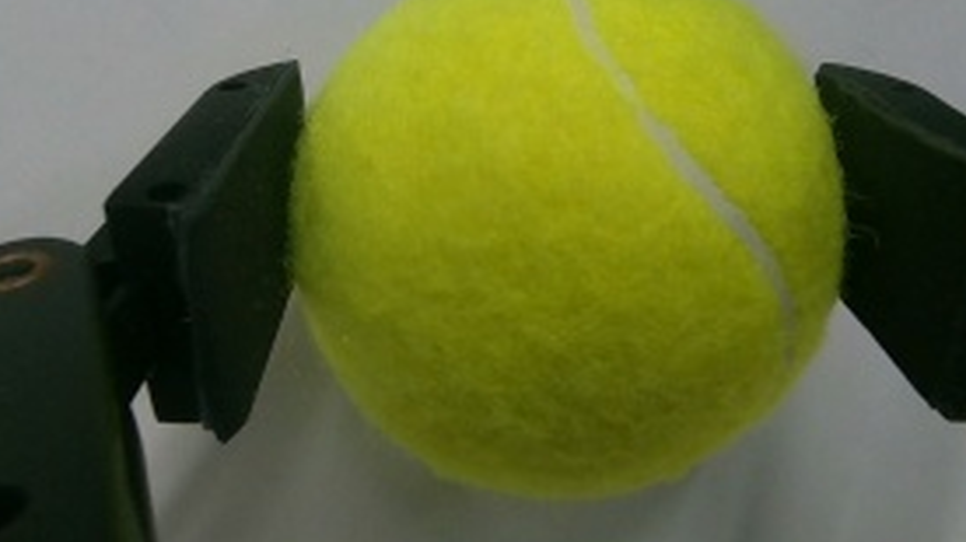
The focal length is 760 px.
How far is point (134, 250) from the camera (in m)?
0.074
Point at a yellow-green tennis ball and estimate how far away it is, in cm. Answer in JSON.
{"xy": [565, 208], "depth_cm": 7.6}
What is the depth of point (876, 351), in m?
0.140
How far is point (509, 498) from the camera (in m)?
0.115
